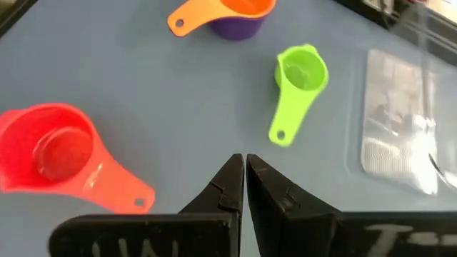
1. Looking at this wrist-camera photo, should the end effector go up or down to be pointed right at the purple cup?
up
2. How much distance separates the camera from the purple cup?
293 mm
